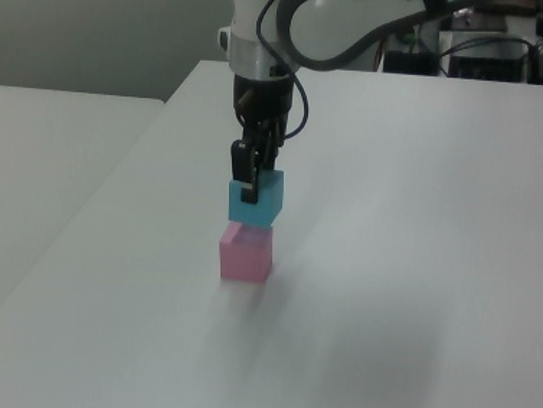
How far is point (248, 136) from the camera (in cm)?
110.8
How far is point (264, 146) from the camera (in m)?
1.128
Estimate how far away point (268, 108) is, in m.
1.087
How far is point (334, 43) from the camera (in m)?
0.909
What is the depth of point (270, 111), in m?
1.089
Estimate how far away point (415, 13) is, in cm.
88.0
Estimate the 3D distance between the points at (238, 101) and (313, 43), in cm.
19.7
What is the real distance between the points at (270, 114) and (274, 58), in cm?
7.6
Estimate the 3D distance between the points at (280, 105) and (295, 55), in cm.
14.9
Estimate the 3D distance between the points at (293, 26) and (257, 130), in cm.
20.2
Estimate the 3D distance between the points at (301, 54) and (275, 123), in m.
0.212
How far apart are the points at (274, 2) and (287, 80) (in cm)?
11.4
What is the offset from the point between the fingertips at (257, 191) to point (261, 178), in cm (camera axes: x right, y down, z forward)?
0.8, -2.0, 1.9
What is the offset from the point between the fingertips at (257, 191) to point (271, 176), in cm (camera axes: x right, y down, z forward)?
2.1, -2.1, 0.9
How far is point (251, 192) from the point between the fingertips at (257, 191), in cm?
4.5
